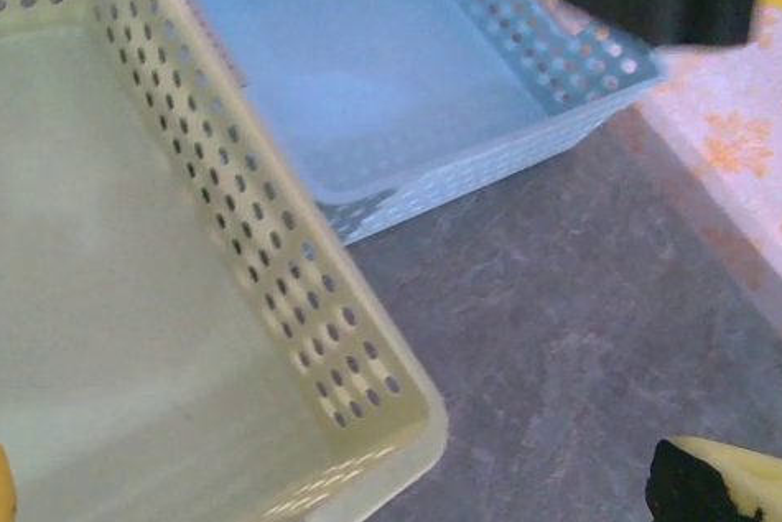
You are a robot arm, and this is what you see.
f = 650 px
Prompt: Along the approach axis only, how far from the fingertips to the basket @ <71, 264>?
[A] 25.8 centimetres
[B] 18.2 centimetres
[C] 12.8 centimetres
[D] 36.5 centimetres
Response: B

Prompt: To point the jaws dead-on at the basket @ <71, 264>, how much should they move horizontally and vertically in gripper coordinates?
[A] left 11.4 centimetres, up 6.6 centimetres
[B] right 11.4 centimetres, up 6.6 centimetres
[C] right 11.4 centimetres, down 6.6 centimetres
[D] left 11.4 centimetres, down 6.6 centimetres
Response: D

